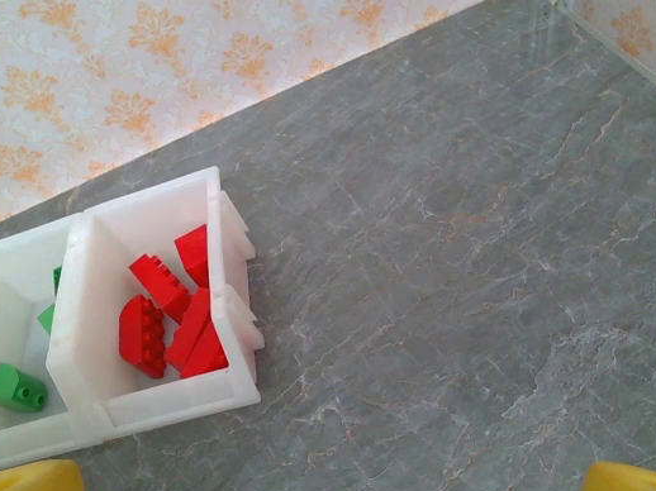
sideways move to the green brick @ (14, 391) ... left by 9.8 in
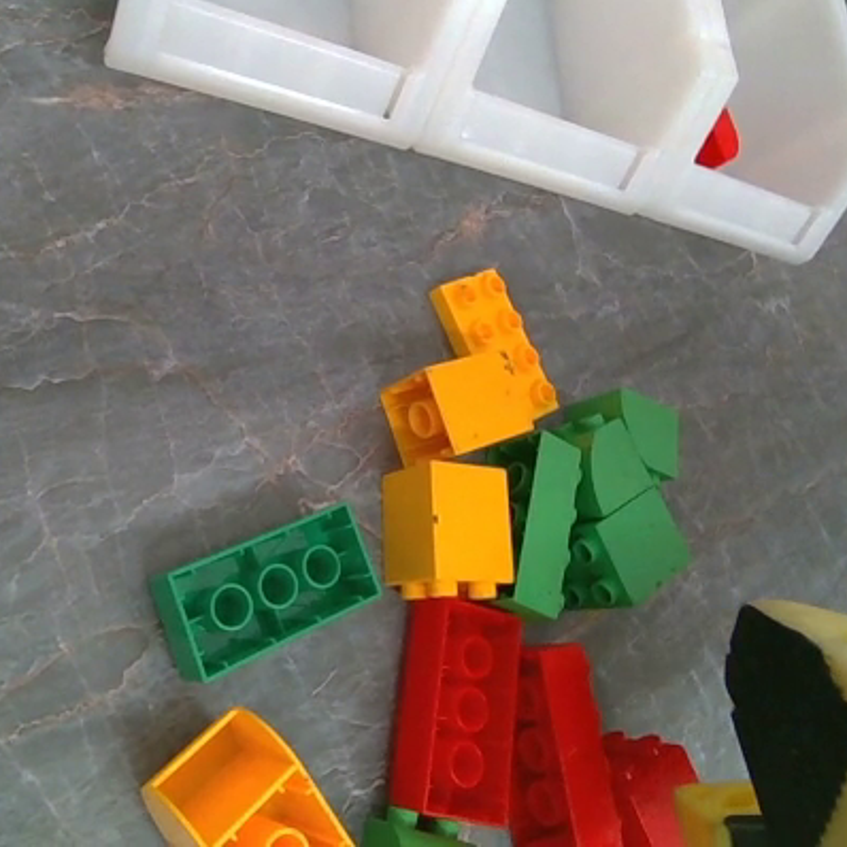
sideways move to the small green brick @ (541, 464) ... right by 3.2 in
